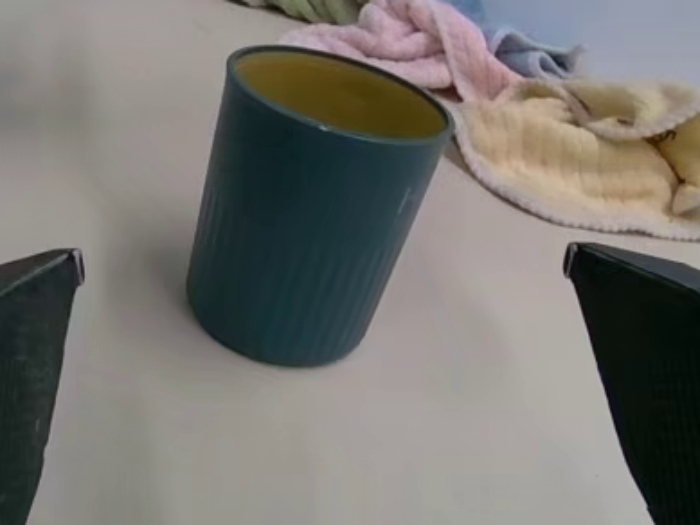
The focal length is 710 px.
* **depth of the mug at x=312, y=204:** 23 cm
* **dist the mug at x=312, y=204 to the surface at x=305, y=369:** 7 cm
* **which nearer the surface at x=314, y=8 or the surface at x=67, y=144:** The surface at x=67, y=144
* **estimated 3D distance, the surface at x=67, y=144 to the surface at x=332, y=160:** 19 cm
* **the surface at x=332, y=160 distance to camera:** 22 cm
